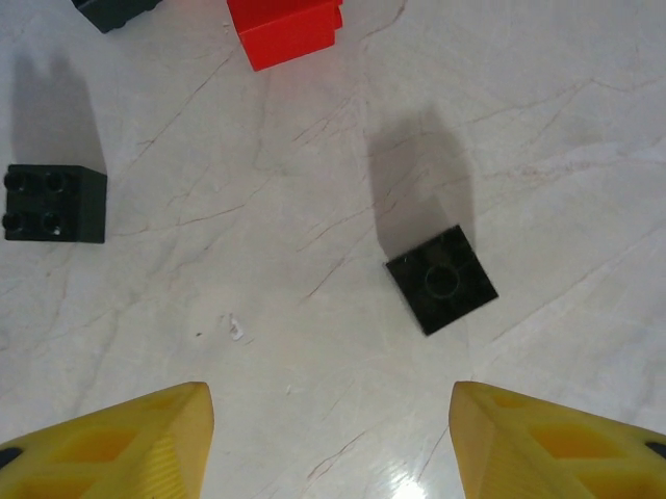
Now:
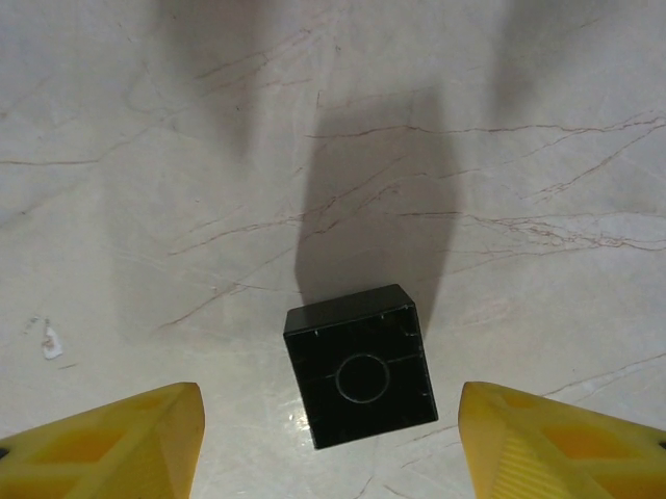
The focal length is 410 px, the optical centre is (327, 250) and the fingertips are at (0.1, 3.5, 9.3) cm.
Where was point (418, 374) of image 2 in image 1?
[477, 271]
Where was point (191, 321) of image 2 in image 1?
[321, 291]
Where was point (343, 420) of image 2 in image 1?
[437, 313]
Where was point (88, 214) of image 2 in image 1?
[244, 239]
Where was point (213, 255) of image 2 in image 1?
[324, 244]
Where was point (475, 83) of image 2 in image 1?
[454, 98]
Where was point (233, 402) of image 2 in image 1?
[361, 341]
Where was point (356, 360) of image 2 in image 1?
[434, 271]
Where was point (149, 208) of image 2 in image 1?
[279, 225]
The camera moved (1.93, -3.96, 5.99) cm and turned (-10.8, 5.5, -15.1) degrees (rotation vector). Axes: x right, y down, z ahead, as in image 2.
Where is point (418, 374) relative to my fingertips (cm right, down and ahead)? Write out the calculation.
Same point in image 1: (477, 271)
Lens distortion: small
With the camera's turn undone = (477, 271) rotated by (10.8, -5.5, 15.1) degrees = (434, 227)
Shift in y = 227 - 374 = -147 px
Pixels from centre = 227 - 250 = -23 px
Depth = (focal length * move down - pixels from centre * move ahead) / shift = (410 * (-3.96) - (-23) * 5.99) / (-147) = (-1623.6 - (-137.77)) / (-147) = -1485.83 / (-147) = 10.1 cm
Right of the camera = (x - centre x) * depth / focal length = (418 - 327) * 10.1 / 410 = 2.2 cm
Down from the camera = (y - centre y) * depth / focal length = (374 - 250) * 10.1 / 410 = 3.1 cm
Offset = (right, down, depth) - fingertips = (2.2, 3.1, 10.1) - (0.1, 3.5, 9.3) = (2.1, -0.4, 0.8) cm
Between the fingers? maybe
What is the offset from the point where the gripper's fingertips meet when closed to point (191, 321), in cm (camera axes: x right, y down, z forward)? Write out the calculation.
Same point in image 1: (321, 291)
Lens distortion: small
With the camera's turn undone = (321, 291) rotated by (10.8, -5.5, 15.1) degrees = (281, 206)
Shift in y = 206 - 321 = -115 px
Pixels from centre = 206 - 250 = -44 px
Depth = (focal length * move down - pixels from centre * move ahead) / shift = (410 * (-3.96) - (-44) * 5.99) / (-115) = (-1623.6 - (-263.56)) / (-115) = -1360.04 / (-115) = 11.8 cm
Right of the camera = (x - centre x) * depth / focal length = (191 - 327) * 11.8 / 410 = -3.9 cm
Down from the camera = (y - centre y) * depth / focal length = (321 - 250) * 11.8 / 410 = 2.0 cm
Offset = (right, down, depth) - fingertips = (-3.9, 2.0, 11.8) - (0.1, 3.5, 9.3) = (-4.0, -1.5, 2.5) cm
Between the fingers? no
